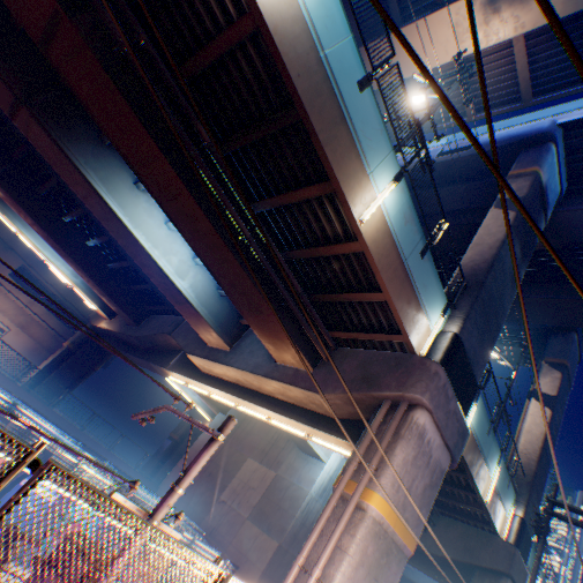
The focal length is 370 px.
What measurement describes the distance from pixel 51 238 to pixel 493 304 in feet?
77.4

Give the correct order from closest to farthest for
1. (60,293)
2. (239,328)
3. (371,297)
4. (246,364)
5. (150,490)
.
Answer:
(371,297) < (246,364) < (239,328) < (150,490) < (60,293)

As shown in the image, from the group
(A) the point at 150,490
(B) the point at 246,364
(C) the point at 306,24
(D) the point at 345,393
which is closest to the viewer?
(C) the point at 306,24

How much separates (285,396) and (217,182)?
27.4 ft

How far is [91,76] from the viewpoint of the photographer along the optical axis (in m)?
9.13

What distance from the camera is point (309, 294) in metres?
12.4

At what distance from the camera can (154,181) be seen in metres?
10.8

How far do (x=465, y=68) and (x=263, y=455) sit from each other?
2410 centimetres

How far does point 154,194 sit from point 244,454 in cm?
2044

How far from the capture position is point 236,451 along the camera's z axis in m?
26.4

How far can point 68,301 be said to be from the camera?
41961 mm

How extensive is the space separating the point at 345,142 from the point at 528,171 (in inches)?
529

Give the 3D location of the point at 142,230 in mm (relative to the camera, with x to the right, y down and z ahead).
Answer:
(-5601, -2280, 14600)

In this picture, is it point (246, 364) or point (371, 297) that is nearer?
point (371, 297)

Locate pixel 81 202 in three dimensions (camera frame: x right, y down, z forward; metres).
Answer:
(-10.82, -4.55, 20.25)

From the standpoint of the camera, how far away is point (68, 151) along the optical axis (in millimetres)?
13017

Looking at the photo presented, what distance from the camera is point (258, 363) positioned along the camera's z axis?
602 inches

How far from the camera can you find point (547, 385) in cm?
2294

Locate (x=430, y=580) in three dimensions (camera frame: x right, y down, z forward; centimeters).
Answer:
(1139, 2371, 2844)

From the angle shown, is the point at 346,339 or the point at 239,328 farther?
the point at 239,328

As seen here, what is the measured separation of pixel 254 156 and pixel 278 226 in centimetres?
225

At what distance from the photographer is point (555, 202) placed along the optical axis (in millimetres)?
20308
